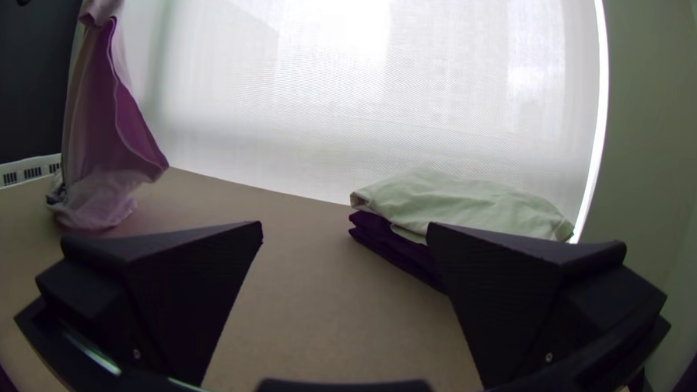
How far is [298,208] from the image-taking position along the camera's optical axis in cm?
54.1

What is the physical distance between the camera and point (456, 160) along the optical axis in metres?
0.582

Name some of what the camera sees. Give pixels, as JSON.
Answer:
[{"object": "shirt", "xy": [100, 138]}]

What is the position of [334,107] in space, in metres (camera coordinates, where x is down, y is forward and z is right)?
(-0.205, 0.599, -0.034)

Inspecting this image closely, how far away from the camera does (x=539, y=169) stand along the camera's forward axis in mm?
546

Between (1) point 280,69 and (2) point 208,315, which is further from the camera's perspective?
(1) point 280,69

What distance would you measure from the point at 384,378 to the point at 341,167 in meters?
0.503

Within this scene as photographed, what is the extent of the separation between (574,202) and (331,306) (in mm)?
704

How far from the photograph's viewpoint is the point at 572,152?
514 millimetres

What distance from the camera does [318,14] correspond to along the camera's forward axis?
53.4 cm

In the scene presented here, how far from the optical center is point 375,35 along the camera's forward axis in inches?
20.85

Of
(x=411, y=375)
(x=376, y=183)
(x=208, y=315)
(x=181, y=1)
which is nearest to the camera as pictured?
(x=208, y=315)

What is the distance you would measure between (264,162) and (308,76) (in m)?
0.249

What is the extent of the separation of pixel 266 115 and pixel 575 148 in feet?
2.712

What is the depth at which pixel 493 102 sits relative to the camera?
52.5 cm

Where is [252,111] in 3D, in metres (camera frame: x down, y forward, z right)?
(-0.215, 0.640, -0.252)

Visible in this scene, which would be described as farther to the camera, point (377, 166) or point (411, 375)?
point (377, 166)

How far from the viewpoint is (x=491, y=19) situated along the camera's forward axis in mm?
462
